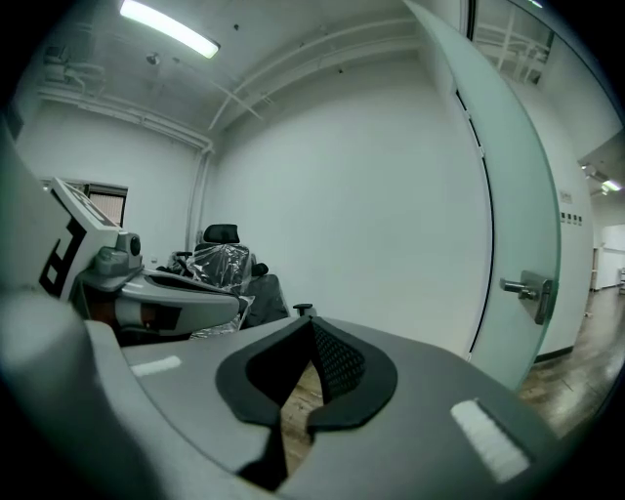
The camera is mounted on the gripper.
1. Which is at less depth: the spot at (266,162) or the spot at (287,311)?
Of the spot at (287,311) and the spot at (266,162), the one nearer the lens is the spot at (287,311).
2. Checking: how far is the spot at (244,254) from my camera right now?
The camera sees the spot at (244,254) at a depth of 1.05 metres.
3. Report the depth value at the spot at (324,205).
Relative to the camera, the spot at (324,205) sits at a depth of 1.22 metres.
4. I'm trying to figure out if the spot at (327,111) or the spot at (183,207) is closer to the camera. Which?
The nearer to the camera, of the spot at (327,111) and the spot at (183,207), is the spot at (327,111).
